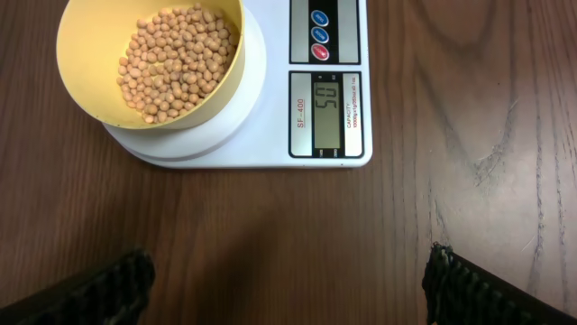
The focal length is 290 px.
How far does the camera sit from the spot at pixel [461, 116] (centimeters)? 22.2 cm
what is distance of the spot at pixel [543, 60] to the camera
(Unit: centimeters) 22.3 cm
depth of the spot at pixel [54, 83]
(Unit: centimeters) 27.5 cm
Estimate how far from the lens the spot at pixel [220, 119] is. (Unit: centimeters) 20.5 cm
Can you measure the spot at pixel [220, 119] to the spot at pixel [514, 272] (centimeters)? 22.8 cm
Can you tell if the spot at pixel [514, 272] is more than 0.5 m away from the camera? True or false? False
